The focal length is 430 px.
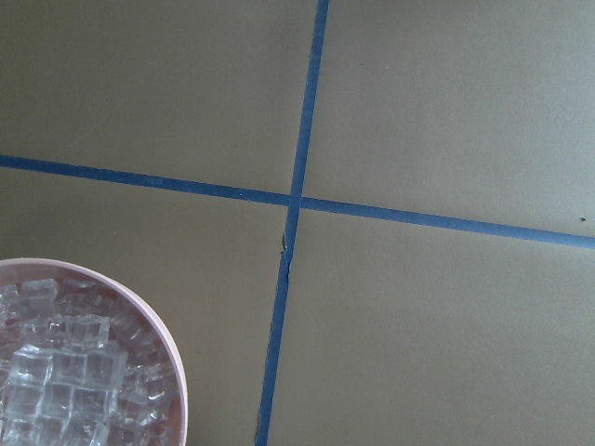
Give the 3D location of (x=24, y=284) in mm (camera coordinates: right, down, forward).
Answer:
(-199, 46, 311)

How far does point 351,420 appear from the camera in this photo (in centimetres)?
36.9

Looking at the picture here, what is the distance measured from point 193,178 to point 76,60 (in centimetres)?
14.7

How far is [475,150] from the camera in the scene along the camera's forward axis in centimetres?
38.8

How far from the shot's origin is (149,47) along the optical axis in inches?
14.97

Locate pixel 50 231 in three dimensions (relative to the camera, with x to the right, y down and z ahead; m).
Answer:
(-0.212, 0.009, 0.366)

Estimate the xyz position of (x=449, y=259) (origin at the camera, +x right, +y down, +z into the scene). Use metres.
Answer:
(0.134, 0.034, 0.382)

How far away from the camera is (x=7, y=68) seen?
14.69 inches

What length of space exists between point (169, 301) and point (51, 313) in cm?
8.9

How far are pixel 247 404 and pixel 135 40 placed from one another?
0.33 metres

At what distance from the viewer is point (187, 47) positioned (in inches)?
15.03

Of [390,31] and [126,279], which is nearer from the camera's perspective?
[126,279]

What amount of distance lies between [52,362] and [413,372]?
11.22 inches

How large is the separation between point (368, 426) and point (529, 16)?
40.0 centimetres

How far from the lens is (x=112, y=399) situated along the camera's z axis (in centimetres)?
30.6

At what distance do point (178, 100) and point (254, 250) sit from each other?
148 mm

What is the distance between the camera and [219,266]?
372mm

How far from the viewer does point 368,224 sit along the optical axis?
38.0 centimetres

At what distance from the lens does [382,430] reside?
37.0 cm
